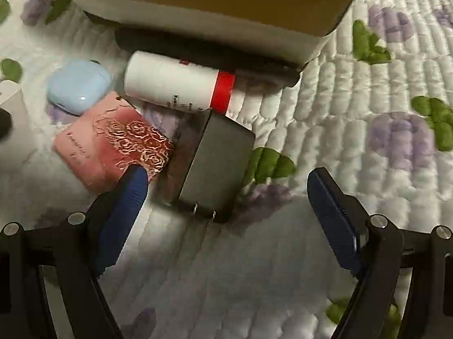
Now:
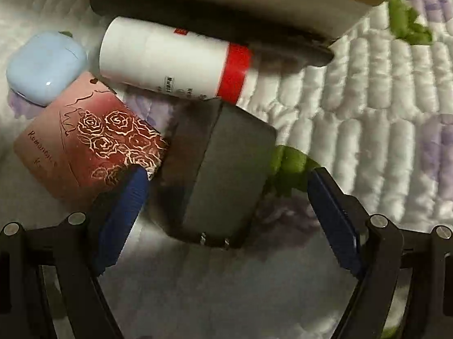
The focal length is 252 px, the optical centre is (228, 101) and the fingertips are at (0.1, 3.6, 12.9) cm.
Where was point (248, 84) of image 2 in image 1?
[237, 102]
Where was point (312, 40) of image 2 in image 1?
[284, 66]
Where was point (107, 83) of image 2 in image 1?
[129, 100]
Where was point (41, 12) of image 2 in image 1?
[72, 43]
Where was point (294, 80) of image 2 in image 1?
[273, 99]
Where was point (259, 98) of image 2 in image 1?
[246, 113]
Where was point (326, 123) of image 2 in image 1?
[297, 129]
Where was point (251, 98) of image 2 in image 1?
[239, 113]
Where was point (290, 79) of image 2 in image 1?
[271, 98]
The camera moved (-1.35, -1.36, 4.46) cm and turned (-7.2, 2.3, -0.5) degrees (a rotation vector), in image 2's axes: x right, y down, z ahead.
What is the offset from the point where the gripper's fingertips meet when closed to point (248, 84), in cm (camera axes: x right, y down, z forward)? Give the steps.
In image 1: (237, 102)
Lens distortion: small
With the camera's turn undone = (237, 102) rotated by (7.2, -2.3, 0.5) degrees = (227, 70)
Parallax in x = 227 - 248 = -21 px
Pixels from centre = 227 - 228 = -1 px
Depth = (focal length * move right - pixels from centre * move ahead) / parallax = (252 * (-1.35) - (-1) * 4.46) / (-21) = (-340.2 - (-4.46)) / (-21) = -335.74 / (-21) = 16.0 cm
Right of the camera = (x - centre x) * depth / focal length = (248 - 228) * 16.0 / 252 = 1.3 cm
Down from the camera = (y - centre y) * depth / focal length = (84 - 101) * 16.0 / 252 = -1.1 cm
Offset = (right, down, depth) - fingertips = (1.3, -1.1, 16.0) - (0.1, 3.6, 12.9) = (1.2, -4.7, 3.1) cm
Between the fingers? no
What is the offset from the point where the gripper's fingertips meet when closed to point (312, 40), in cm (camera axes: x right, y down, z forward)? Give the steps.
In image 1: (284, 66)
Lens distortion: too large to triangulate
Depth by eye: about 13.5 cm
Right of the camera: about 4.8 cm
Down from the camera: about -3.5 cm
Offset = (right, down, depth) - fingertips = (4.8, -3.5, 13.5) - (0.1, 3.6, 12.9) = (4.7, -7.1, 0.6) cm
Between the fingers? no
